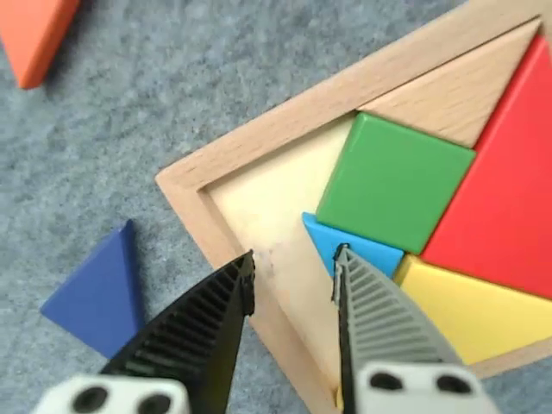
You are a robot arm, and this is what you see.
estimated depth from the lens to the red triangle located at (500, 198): 4 inches.
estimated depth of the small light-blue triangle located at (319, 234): 5 inches.
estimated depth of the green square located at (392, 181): 4 inches.
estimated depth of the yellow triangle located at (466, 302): 5 inches.
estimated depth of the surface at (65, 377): 6 inches.
